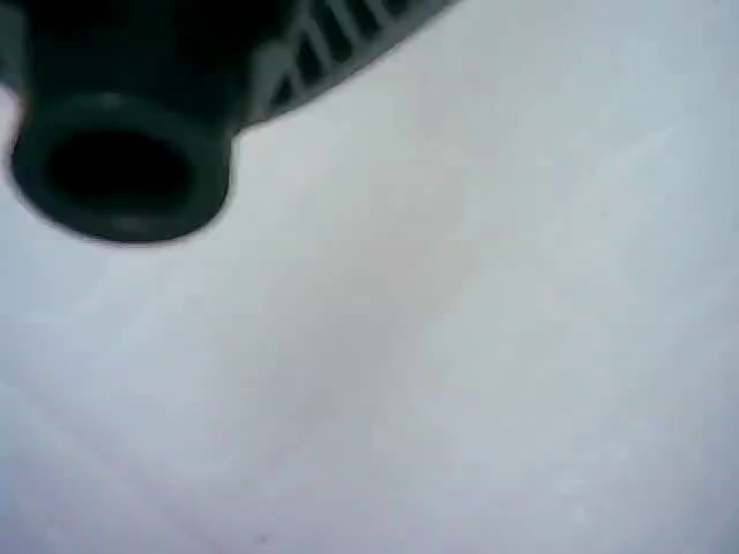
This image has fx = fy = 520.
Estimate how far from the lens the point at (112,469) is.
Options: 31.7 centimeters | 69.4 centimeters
31.7 centimeters
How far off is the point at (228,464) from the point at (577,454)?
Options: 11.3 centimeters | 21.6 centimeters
21.6 centimeters
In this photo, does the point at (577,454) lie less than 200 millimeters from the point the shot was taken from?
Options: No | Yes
No
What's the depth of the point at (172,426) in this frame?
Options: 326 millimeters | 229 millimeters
326 millimeters
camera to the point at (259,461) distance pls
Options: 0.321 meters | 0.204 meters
0.321 meters
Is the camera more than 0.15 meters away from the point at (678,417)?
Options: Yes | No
Yes
